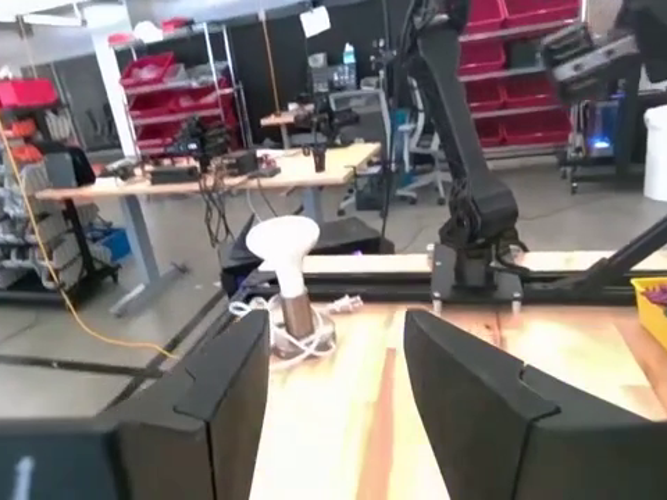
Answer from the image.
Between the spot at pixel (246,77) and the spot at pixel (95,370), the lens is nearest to the spot at pixel (95,370).
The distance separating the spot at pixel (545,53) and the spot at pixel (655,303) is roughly 0.33 m.
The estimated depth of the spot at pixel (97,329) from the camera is 2.52 m.
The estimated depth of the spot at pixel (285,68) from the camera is 4.58 m.
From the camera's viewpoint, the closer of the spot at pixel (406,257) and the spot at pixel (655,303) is the spot at pixel (655,303).
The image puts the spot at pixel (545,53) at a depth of 0.36 m.
